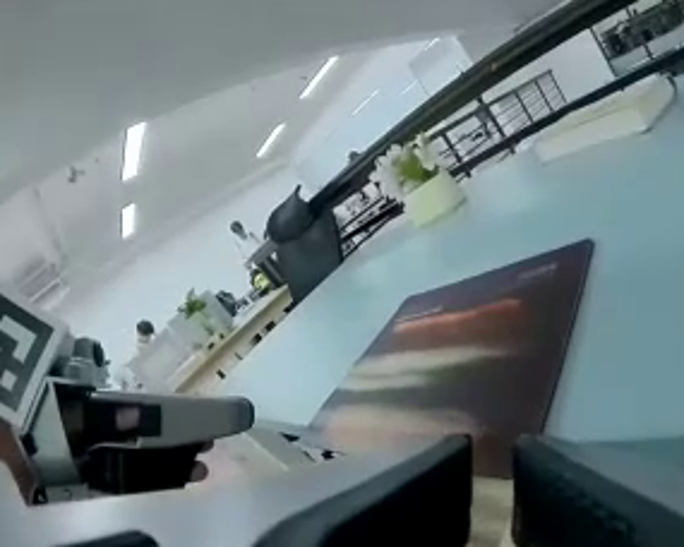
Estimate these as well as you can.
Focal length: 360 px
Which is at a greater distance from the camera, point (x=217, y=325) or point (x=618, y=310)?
point (x=217, y=325)
